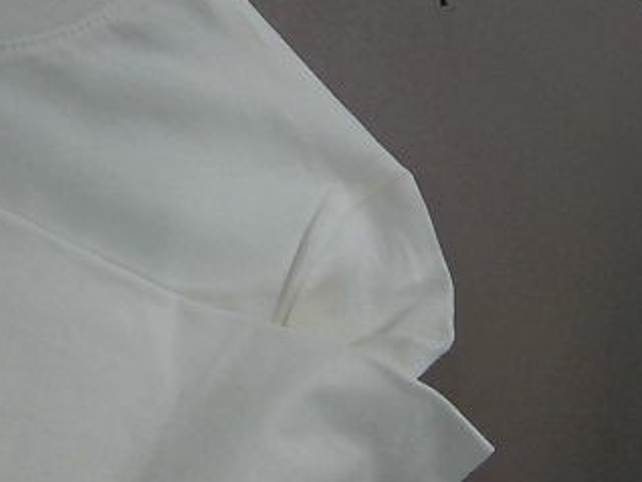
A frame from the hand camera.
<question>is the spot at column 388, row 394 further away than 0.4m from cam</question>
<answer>nope</answer>
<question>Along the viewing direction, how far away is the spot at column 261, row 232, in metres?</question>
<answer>Approximately 0.319m.</answer>
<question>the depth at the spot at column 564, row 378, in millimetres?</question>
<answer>It's roughly 382mm from the lens.</answer>
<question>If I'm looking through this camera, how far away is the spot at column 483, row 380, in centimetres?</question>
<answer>35.9cm from the camera.</answer>
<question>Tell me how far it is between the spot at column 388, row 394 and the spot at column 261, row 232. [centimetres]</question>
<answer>~7.0cm</answer>
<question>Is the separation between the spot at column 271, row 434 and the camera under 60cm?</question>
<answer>yep</answer>
